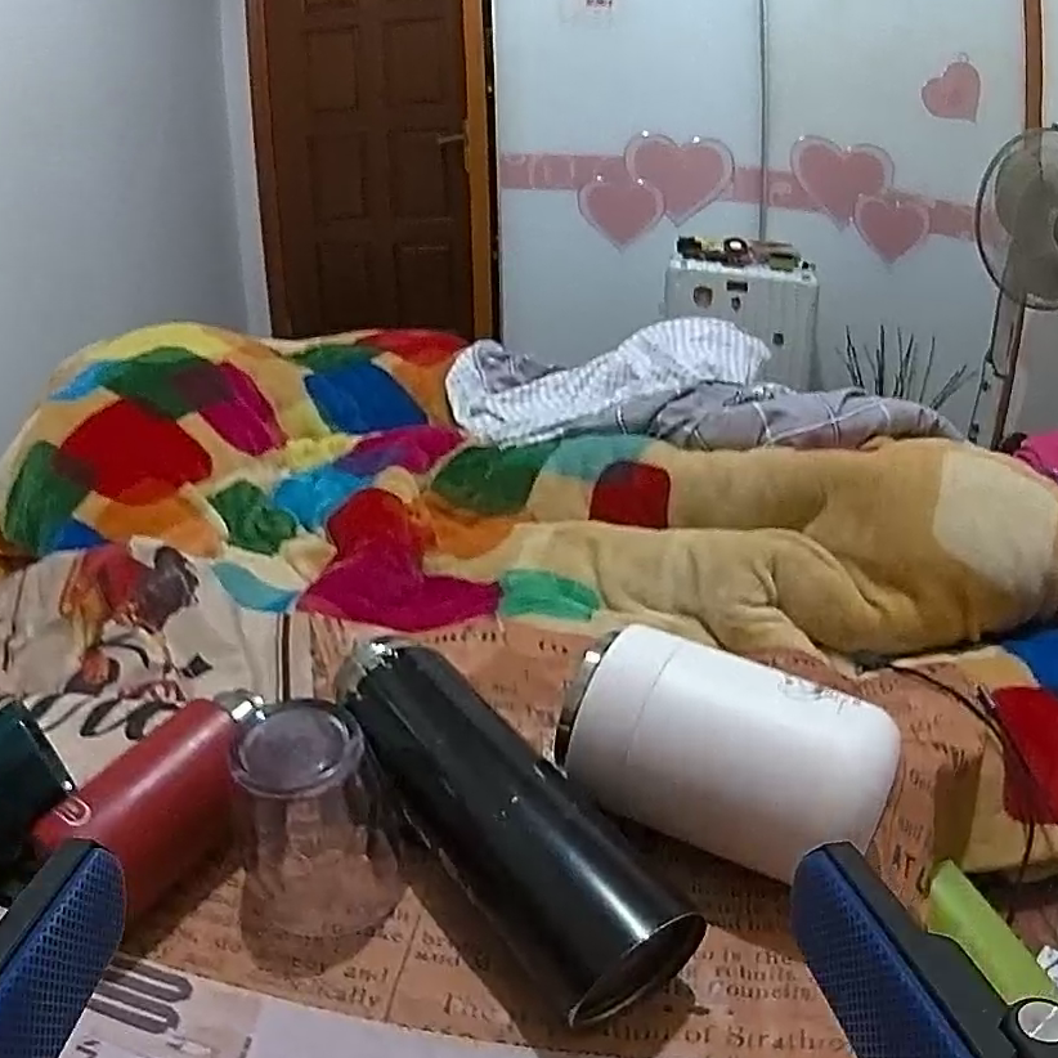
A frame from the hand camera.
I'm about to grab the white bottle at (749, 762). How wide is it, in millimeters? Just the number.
78
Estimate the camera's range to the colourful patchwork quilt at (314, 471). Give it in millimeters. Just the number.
930
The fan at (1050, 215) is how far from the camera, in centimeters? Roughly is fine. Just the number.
112
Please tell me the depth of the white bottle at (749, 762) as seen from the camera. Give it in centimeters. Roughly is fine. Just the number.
29
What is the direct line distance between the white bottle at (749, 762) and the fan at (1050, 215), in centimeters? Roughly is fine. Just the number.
167
